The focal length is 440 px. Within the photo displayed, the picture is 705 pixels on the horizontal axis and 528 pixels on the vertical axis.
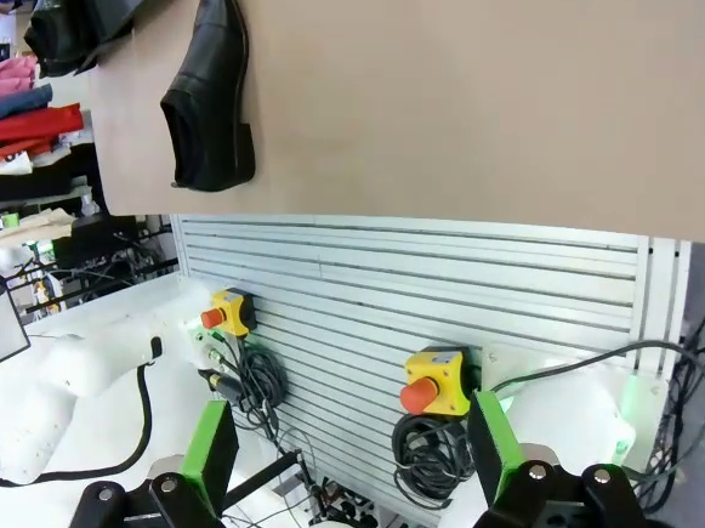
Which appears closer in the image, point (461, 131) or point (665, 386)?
point (461, 131)

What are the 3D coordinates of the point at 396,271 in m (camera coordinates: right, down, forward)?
(0.062, 0.010, 0.618)

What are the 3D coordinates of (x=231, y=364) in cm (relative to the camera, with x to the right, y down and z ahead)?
(-27.2, 22.5, 94.3)

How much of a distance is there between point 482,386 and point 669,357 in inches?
9.73

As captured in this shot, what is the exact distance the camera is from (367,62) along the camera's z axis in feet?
1.28

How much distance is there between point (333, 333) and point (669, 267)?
1.760 feet

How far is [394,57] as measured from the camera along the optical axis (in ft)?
1.21

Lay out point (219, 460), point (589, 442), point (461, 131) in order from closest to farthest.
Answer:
1. point (219, 460)
2. point (461, 131)
3. point (589, 442)

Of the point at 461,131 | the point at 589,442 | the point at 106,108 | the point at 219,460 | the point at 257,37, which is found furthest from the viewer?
the point at 106,108

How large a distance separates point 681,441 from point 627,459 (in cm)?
93.1

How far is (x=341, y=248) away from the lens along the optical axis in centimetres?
67.6

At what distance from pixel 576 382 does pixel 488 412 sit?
404 mm

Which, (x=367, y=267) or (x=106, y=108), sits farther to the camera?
(x=106, y=108)

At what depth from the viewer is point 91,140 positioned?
188.8cm

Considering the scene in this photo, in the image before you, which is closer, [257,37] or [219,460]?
[219,460]

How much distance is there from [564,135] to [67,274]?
3522mm

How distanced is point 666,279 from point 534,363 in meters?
0.20

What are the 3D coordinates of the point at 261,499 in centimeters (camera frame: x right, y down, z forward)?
(-21.4, 55.5, 92.3)

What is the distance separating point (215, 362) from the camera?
38.45 inches

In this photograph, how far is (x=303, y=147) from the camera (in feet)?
1.56

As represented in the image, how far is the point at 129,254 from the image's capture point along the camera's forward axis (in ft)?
10.54

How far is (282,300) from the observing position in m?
0.82

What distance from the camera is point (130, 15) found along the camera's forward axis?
1.816ft
